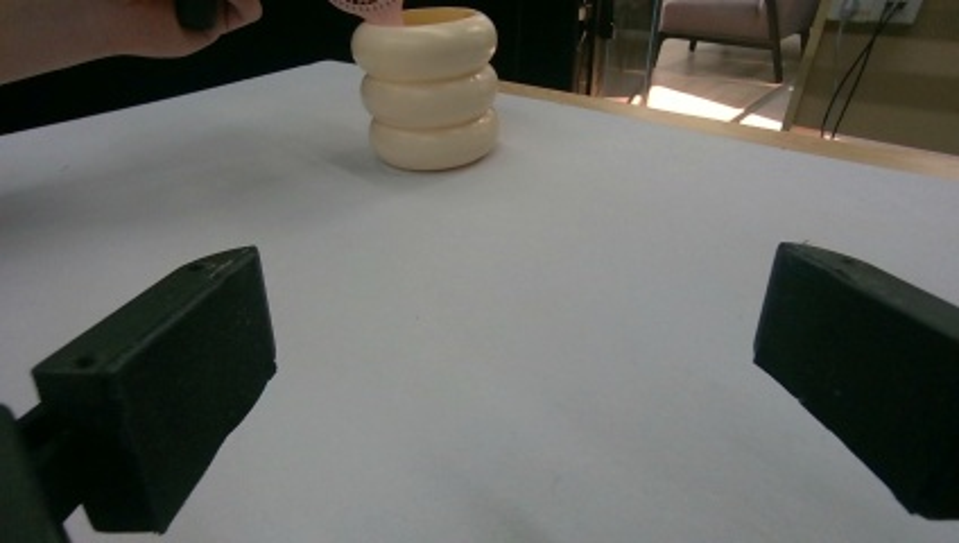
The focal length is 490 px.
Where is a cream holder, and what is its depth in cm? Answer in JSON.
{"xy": [428, 91], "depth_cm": 33.3}
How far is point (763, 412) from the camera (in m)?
0.18
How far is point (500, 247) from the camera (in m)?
0.28
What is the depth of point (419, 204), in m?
0.33
